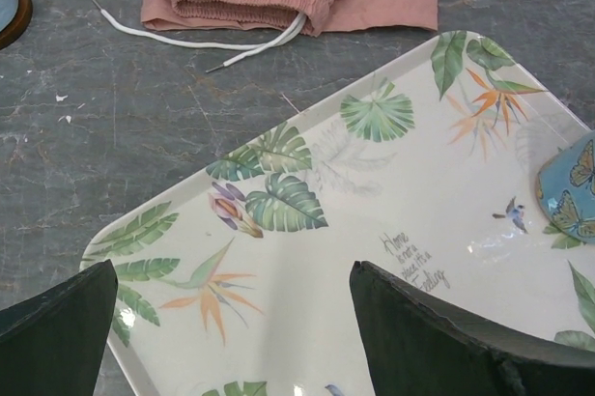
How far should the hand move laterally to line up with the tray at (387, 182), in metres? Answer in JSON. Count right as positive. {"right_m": 0.133}
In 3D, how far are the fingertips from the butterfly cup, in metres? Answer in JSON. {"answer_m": 0.309}
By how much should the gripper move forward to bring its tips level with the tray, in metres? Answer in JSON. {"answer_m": 0.175}
